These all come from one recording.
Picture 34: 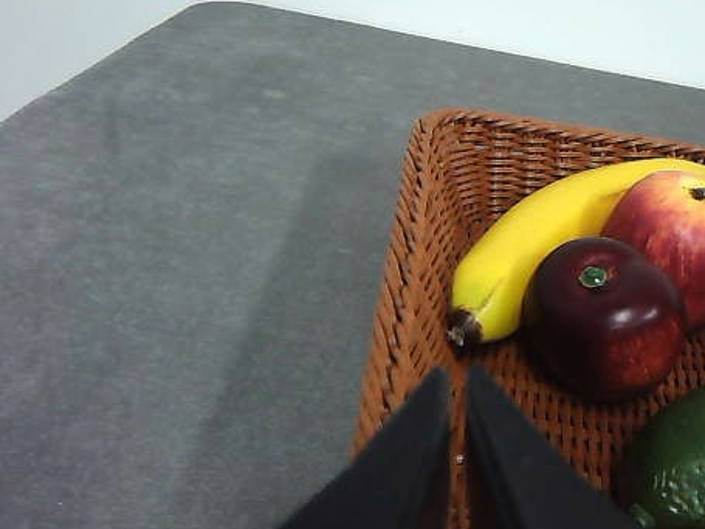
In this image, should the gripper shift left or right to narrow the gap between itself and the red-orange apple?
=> right
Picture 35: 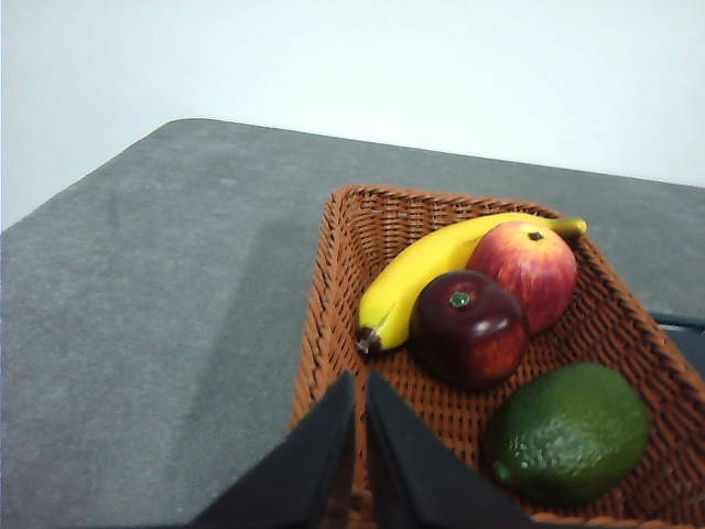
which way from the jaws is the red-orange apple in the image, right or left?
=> right
